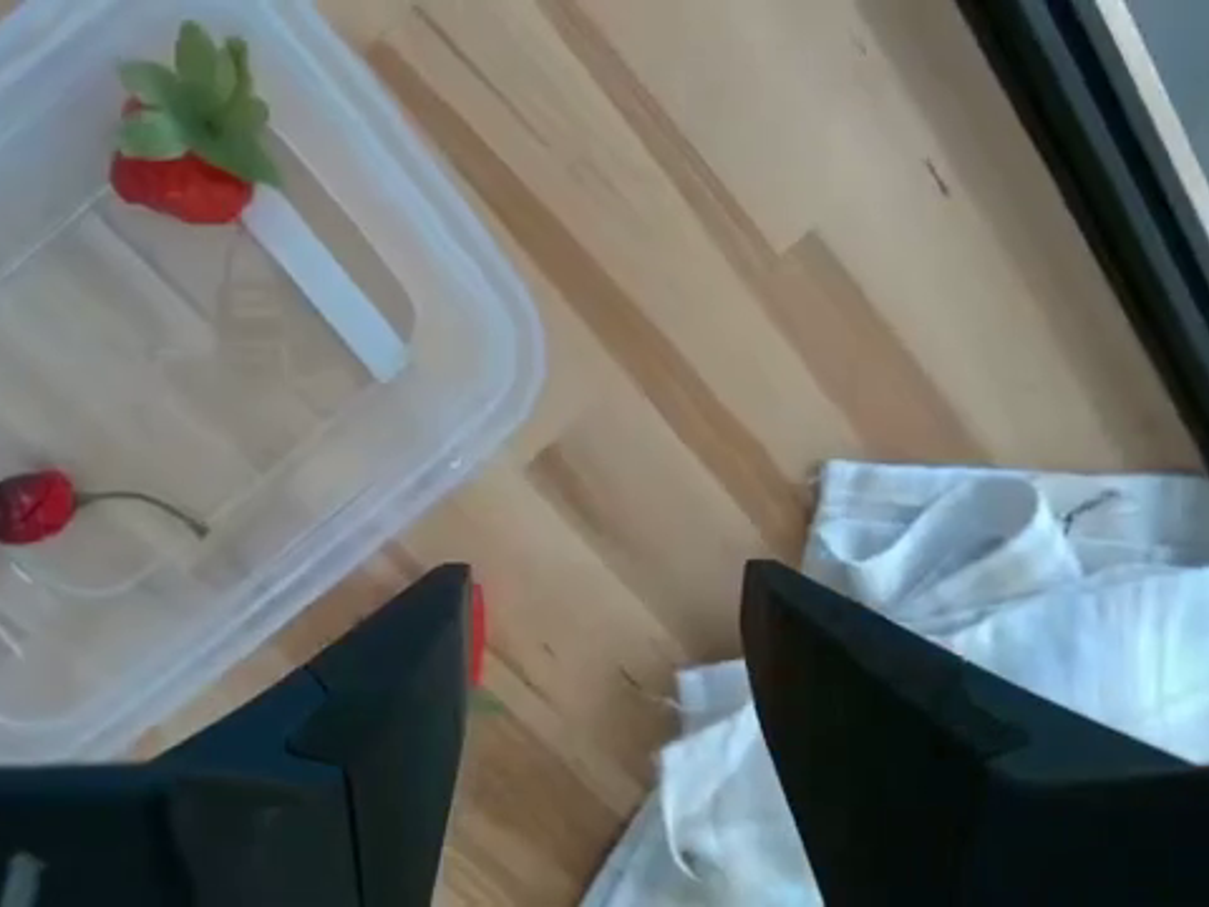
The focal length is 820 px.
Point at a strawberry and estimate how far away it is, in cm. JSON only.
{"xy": [190, 165], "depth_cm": 19.3}
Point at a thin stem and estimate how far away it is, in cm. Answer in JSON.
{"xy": [102, 495], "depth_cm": 22.0}
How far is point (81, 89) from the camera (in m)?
0.194
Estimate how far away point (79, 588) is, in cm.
22.5
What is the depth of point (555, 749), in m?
0.274
